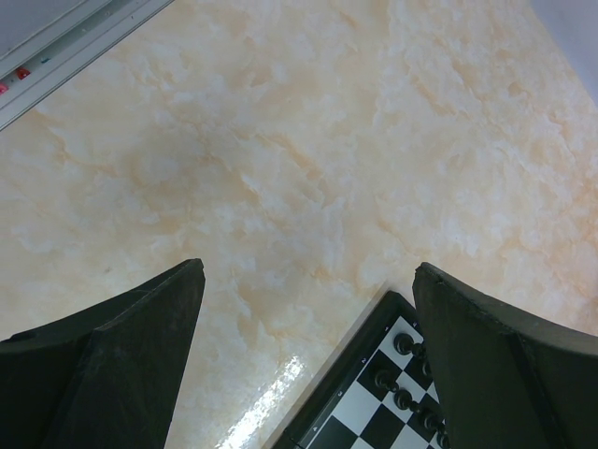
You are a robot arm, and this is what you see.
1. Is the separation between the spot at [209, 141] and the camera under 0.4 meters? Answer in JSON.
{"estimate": true}
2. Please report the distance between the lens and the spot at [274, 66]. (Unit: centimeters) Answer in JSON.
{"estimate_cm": 29.3}
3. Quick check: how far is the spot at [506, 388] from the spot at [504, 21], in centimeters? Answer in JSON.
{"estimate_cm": 42.8}
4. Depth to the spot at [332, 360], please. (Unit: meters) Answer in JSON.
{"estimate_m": 0.301}
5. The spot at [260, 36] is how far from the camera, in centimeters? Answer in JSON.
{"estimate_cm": 29.0}
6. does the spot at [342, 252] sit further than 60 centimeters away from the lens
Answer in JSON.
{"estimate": false}
